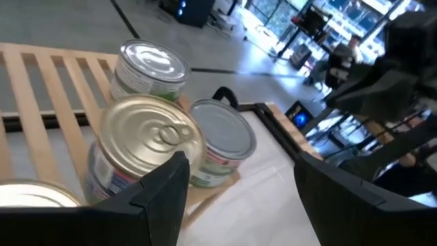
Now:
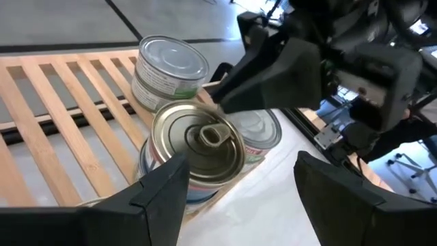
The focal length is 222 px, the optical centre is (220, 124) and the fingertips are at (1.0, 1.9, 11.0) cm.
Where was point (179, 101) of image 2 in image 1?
[142, 95]
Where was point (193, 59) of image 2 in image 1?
[175, 65]
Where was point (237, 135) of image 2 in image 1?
[200, 137]
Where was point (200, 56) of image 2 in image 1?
[185, 65]
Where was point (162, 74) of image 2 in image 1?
[136, 71]
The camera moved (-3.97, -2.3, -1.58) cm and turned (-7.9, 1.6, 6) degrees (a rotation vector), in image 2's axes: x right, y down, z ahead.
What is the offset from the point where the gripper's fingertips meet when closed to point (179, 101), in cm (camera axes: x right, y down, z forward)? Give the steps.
Same point in image 1: (142, 95)
Lens distortion: small
Without the rotation = (142, 95) rotated by (7.9, -1.6, -6) degrees = (129, 72)
Parallax in x = 129 - 179 = -50 px
Pixels from centre = 129 - 220 = -91 px
Depth = (focal length × move right - pixels from centre × move ahead) / parallax = (222 × (-3.97) - (-91) × (-1.58)) / (-50) = (-881.34 - 143.78) / (-50) = -1025.12 / (-50) = 20.5 cm
Right of the camera = (x - centre x) × depth / focal length = (179 - 220) × 20.5 / 222 = -3.8 cm
Down from the camera = (y - centre y) × depth / focal length = (101 - 124) × 20.5 / 222 = -2.1 cm
Offset = (right, down, depth) - fingertips = (-3.8, -2.1, 20.5) - (1.0, 1.9, 11.0) = (-4.8, -4.0, 9.5) cm
Between the fingers? no
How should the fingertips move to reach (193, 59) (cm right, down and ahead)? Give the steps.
Same point in image 1: (175, 65)
Lens distortion: small
Without the rotation = (175, 65) rotated by (7.9, -1.6, -6) degrees = (158, 36)
Parallax in x = 158 - 193 = -35 px
Pixels from centre = 158 - 220 = -62 px
Depth = (focal length × move right - pixels from centre × move ahead) / parallax = (222 × (-3.97) - (-62) × (-1.58)) / (-35) = (-881.34 - 97.96) / (-35) = -979.3 / (-35) = 28.0 cm
Right of the camera = (x - centre x) × depth / focal length = (193 - 220) × 28.0 / 222 = -3.4 cm
Down from the camera = (y - centre y) × depth / focal length = (59 - 124) × 28.0 / 222 = -8.2 cm
Offset = (right, down, depth) - fingertips = (-3.4, -8.2, 28.0) - (1.0, 1.9, 11.0) = (-4.4, -10.1, 17.0) cm
Between the fingers? no
